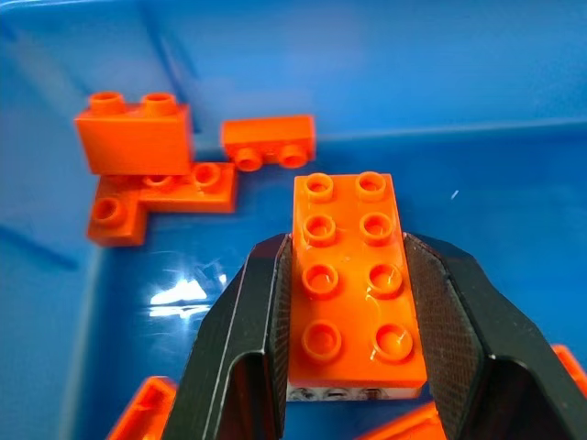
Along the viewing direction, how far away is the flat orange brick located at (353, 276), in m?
Somewhere near 0.097 metres.
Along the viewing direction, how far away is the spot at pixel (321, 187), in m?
Somewhere near 0.119 metres.
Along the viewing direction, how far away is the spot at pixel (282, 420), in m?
Somewhere near 0.068 metres.
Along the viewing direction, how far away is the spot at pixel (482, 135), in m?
Somewhere near 0.138 metres.
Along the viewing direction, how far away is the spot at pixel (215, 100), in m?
Somewhere near 0.121 metres.
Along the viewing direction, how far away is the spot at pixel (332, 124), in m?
Somewhere near 0.130 metres.
